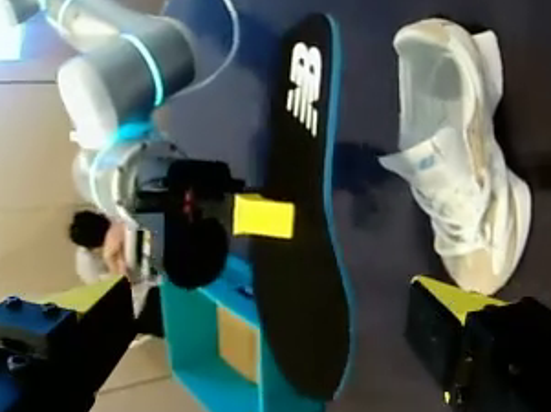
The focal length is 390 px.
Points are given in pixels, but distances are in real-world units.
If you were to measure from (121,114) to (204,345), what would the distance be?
0.674 meters

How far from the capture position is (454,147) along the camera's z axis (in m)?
0.282

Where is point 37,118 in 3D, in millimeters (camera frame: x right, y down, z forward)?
(-1417, -466, 1946)

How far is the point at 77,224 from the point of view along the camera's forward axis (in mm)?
1746

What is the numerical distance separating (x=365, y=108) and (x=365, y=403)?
46.7cm

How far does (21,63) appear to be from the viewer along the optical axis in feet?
5.759

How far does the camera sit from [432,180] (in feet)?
0.996

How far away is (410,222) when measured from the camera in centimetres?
47.4

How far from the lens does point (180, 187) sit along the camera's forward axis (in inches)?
11.53

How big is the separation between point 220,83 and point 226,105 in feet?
0.181

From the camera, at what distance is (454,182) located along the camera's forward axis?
11.91 inches

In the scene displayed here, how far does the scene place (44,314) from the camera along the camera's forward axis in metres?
0.075

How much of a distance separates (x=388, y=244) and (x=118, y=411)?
2.279 meters

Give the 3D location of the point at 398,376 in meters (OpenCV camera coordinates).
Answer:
(0.177, 0.258, 0.516)

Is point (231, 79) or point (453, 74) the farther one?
point (231, 79)

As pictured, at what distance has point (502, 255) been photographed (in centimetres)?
32.7

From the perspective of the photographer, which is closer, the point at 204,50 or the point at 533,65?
the point at 533,65

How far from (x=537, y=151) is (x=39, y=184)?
248.0 centimetres

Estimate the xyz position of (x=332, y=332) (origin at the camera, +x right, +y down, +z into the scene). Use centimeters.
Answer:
(3.5, 7.9, 23.0)

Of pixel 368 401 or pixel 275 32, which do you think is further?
pixel 275 32

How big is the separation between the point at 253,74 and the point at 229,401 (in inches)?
26.58

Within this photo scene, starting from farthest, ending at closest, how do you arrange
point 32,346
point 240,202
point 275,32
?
point 275,32, point 240,202, point 32,346

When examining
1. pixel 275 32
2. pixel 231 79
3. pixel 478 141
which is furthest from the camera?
pixel 231 79
